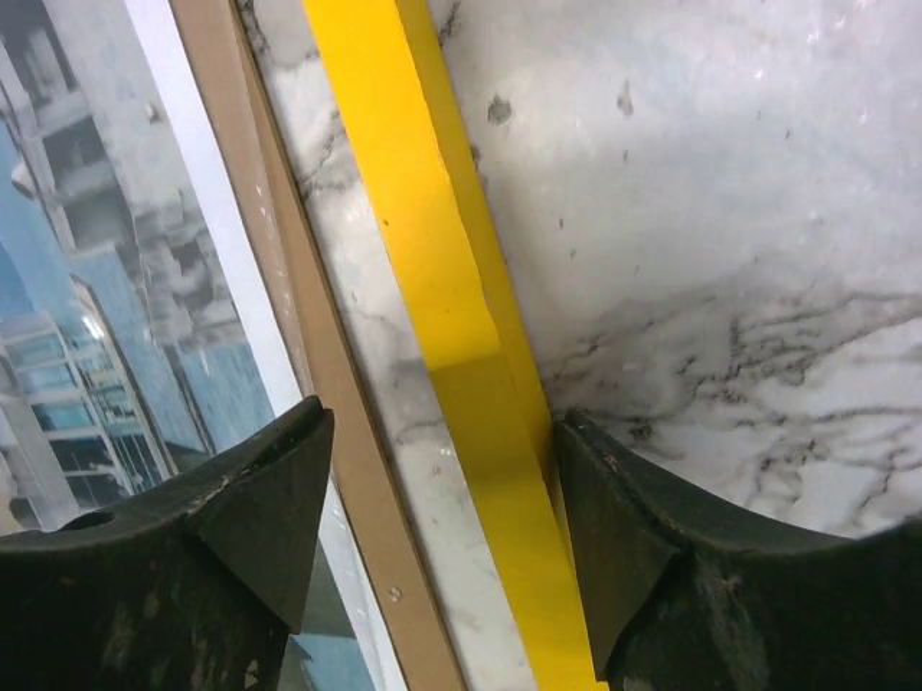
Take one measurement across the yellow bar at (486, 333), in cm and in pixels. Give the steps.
True size ≈ 2.6 cm
Endpoints: (424, 354), (521, 322)
Size in the image = √((521 - 424)² + (354 - 322)²) = 102 px
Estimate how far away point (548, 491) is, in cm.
13.6
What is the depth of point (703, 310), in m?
0.13
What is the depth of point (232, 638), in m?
0.09
